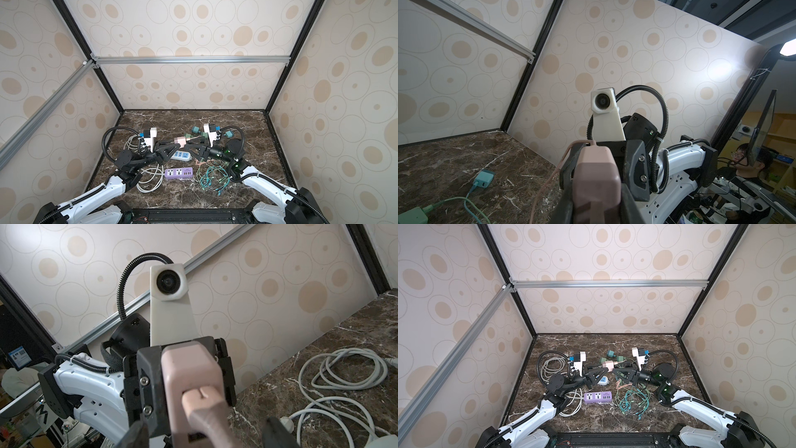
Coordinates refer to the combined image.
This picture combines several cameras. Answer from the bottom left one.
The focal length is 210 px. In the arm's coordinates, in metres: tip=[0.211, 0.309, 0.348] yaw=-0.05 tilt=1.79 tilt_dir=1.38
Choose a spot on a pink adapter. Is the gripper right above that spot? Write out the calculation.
Pink adapter: at (187, 377)
Going straight down, the gripper lands at: (204, 429)
Gap right in the picture ~ 0.006 m (measured parallel to the ground, though from here the point appears left of the landing spot)
Gap up in the picture ~ 0.000 m
Picture right, in the arm's axes = (cos(yaw), sin(yaw)) = (cos(-0.05), sin(-0.05)) = (0.999, -0.050)
Picture up, in the arm's axes = (-sin(yaw), cos(yaw)) = (0.050, 0.999)
Move = gap right * picture right + gap up * picture up = 0.006 * (0.999, -0.050) + 0.000 * (0.050, 0.999) = (0.006, 0.000) m
Goal = tip + move = (0.211, 0.309) + (0.006, 0.000) = (0.217, 0.309) m
Length of the move = sqrt(0.006**2 + 0.000**2) = 0.006 m
Lined up (within 0.02 m)? 0.006 < 0.02, so yes
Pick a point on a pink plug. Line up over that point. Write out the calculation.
Pink plug: at (202, 397)
Going straight down, the gripper lands at: (204, 429)
Gap right in the picture ~ 0.009 m
Gap up in the picture ~ -0.007 m (measured parallel to the ground, though from here the point appears above the landing spot)
Picture right, in the arm's axes = (cos(yaw), sin(yaw)) = (cos(-0.05), sin(-0.05)) = (0.999, -0.050)
Picture up, in the arm's axes = (-sin(yaw), cos(yaw)) = (0.050, 0.999)
Move = gap right * picture right + gap up * picture up = 0.009 * (0.999, -0.050) + (-0.007) * (0.050, 0.999) = (0.009, -0.007) m
Goal = tip + move = (0.211, 0.309) + (0.009, -0.007) = (0.220, 0.302) m
Length of the move = sqrt(0.009**2 + (-0.007)**2) = 0.011 m
Lined up to begin with (within 0.02 m)? 0.011 < 0.02, so yes
